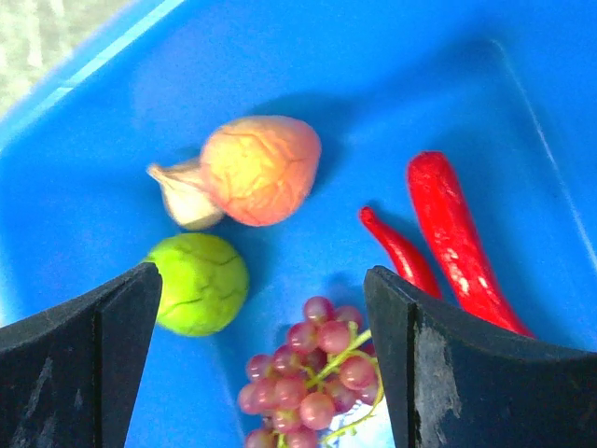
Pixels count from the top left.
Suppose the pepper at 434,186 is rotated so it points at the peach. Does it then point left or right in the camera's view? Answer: left
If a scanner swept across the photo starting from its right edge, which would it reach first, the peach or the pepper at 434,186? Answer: the pepper
